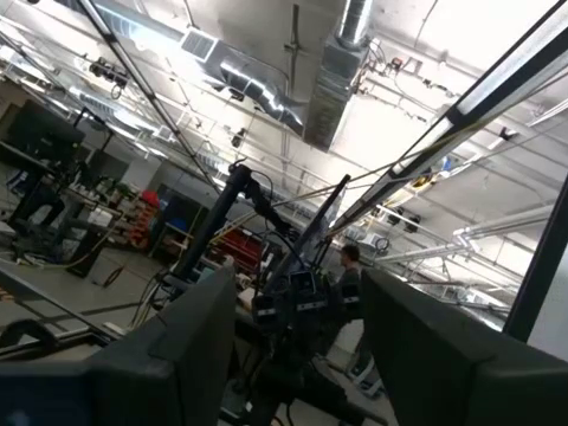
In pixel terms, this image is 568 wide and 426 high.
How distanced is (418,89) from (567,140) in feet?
3.096

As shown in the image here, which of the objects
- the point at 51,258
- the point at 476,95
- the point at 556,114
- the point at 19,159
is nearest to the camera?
the point at 476,95

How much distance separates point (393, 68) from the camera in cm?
251.8

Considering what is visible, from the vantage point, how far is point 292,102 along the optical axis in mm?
3082

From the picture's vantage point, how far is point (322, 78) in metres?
2.507

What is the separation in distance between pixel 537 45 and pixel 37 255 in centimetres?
341.0

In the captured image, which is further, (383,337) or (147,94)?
(147,94)

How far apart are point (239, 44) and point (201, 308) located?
3268 millimetres

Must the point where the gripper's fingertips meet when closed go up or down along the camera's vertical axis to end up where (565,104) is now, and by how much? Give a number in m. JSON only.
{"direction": "up", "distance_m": 0.615}

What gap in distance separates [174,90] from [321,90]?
207.1 cm

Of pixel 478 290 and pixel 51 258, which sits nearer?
pixel 51 258

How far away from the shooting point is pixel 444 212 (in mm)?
4003

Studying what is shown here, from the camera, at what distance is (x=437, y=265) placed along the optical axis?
4252 mm

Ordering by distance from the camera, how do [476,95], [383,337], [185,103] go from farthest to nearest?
[185,103] → [476,95] → [383,337]

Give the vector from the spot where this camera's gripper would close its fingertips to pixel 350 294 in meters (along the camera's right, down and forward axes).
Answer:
(0.083, 0.087, 0.398)

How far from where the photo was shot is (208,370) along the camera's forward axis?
0.075 m

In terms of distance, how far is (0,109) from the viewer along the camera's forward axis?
12.870 ft

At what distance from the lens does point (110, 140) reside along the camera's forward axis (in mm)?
4099

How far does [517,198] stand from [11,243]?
3.982 metres

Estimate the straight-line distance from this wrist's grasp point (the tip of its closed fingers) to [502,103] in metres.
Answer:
2.229

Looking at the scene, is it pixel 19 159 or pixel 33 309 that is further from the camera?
pixel 19 159

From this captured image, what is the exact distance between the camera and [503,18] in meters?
1.910

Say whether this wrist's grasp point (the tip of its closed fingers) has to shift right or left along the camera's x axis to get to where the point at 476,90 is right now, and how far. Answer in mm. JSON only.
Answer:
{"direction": "right", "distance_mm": 1005}

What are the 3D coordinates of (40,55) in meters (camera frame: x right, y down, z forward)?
(-2.635, -1.711, 3.996)

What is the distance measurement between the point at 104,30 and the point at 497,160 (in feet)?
10.981

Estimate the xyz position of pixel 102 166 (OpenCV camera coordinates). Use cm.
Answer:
(-197.4, -50.7, 405.4)

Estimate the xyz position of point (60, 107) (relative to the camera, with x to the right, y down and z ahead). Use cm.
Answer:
(-248.7, -118.0, 412.7)
